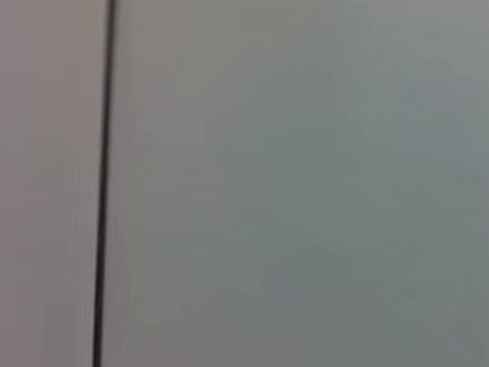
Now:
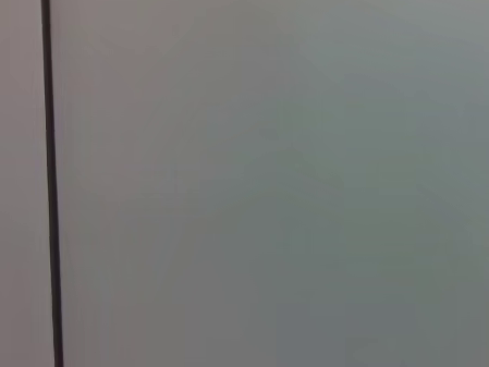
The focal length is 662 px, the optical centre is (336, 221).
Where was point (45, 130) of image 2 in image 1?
[105, 144]
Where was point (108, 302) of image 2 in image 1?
[153, 322]
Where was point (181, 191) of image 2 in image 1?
[232, 213]
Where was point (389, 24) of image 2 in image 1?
[449, 52]
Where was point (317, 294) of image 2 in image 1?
[353, 324]
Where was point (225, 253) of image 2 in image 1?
[270, 278]
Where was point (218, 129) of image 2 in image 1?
[273, 152]
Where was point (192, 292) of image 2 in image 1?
[234, 316]
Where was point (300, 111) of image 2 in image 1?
[354, 138]
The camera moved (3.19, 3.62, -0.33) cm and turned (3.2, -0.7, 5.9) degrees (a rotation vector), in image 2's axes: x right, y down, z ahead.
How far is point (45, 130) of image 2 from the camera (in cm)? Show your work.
Match in image 1: (105, 144)
Lens distortion: small
With the camera's turn undone = (105, 144) rotated by (-3.2, 0.7, -5.9) degrees = (110, 205)
Shift in y = 205 - 130 = 75 px
Pixels from centre = 205 - 221 = -16 px
Depth = (focal length × move down - pixels from centre × move ahead) / shift = (662 × 3.62 - (-16) × (-0.33)) / 75 = (2396.44 - 5.28) / 75 = 2391.16 / 75 = 31.9 cm
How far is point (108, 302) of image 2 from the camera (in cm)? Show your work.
Match in image 1: (153, 322)
Lens distortion: small
With the camera's turn undone = (153, 322) rotated by (-3.2, 0.7, -5.9) degrees = (173, 378)
Shift in y = 378 - 302 = 76 px
Pixels from centre = 378 - 221 = 157 px
Depth = (focal length × move down - pixels from centre × move ahead) / shift = (662 × 3.62 - 157 × (-0.33)) / 76 = (2396.44 - (-51.81)) / 76 = 2448.25 / 76 = 32.2 cm
